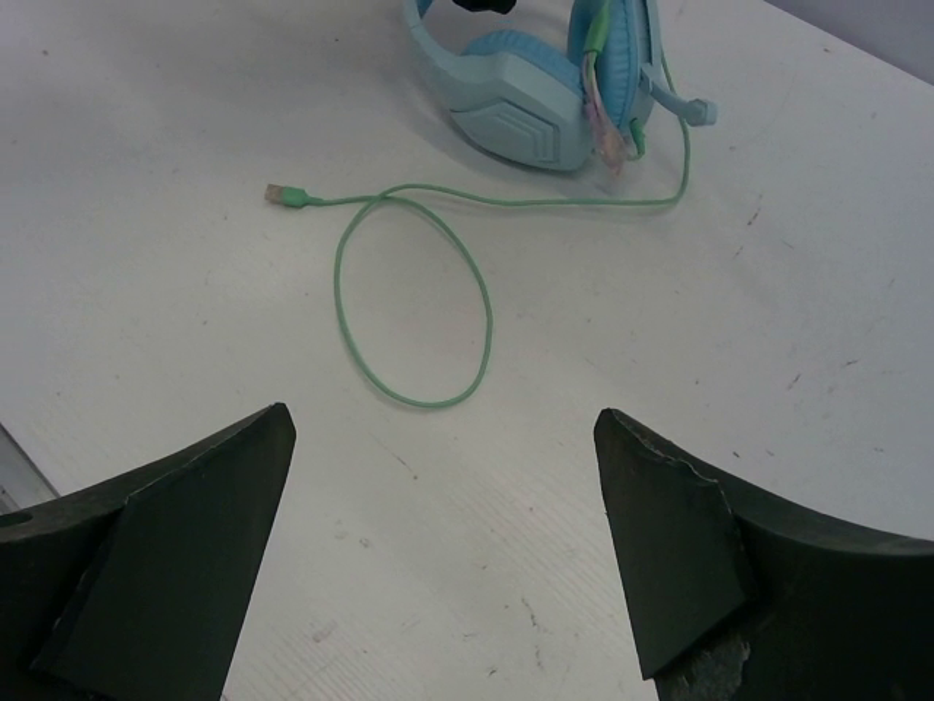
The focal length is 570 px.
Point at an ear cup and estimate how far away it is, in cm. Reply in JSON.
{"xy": [514, 43], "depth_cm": 37.6}
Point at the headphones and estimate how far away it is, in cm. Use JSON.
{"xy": [514, 94], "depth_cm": 37.5}
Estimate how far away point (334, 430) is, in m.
0.364
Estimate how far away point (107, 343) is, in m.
0.389
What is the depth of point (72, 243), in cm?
42.3
